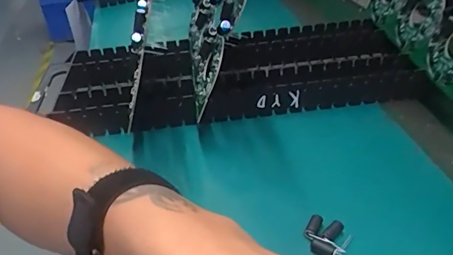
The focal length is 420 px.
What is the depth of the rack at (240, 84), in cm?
47.1
